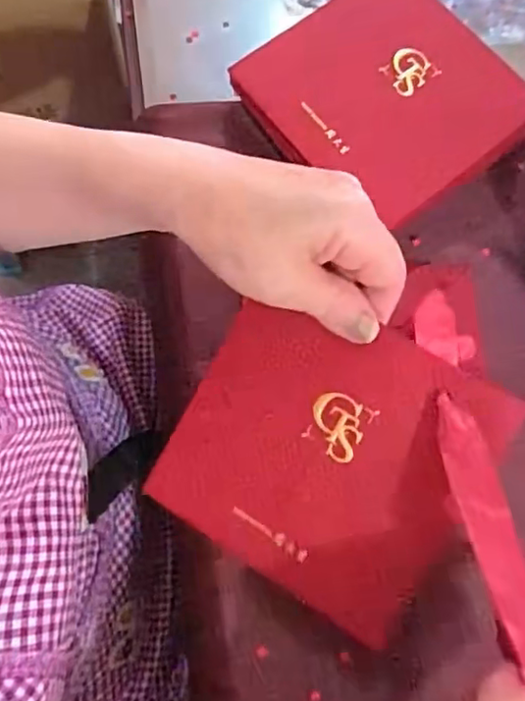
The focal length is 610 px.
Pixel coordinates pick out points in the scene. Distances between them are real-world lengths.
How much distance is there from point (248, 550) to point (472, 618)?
121mm

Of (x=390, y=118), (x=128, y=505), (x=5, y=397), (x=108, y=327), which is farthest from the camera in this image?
(x=108, y=327)

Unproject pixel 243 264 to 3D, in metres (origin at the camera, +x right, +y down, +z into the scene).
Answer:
(-0.008, -0.036, 0.250)

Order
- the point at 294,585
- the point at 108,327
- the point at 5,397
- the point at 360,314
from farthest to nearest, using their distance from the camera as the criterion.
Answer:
the point at 108,327
the point at 294,585
the point at 360,314
the point at 5,397

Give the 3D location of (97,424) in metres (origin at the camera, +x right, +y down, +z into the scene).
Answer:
(-0.114, 0.050, 0.426)

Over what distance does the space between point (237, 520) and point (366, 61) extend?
0.277 meters

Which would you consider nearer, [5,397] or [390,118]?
[5,397]

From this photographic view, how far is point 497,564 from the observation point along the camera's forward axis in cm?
25.4

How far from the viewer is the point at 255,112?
366 mm

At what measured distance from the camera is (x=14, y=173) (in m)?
0.279

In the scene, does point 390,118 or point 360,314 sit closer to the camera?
point 360,314

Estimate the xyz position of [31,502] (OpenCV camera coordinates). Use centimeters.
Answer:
(-10.1, 6.5, 27.1)

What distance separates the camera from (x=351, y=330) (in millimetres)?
281

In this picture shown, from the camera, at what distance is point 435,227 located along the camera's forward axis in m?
0.380

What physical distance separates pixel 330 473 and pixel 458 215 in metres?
0.187

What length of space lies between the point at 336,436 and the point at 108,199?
0.153 meters

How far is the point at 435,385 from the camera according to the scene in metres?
0.281

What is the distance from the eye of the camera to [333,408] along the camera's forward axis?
0.968ft

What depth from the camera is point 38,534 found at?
0.269 metres

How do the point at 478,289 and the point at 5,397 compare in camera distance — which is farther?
the point at 478,289

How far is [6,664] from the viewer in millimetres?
247

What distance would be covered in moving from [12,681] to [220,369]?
0.155 meters

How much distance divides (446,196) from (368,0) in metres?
0.132
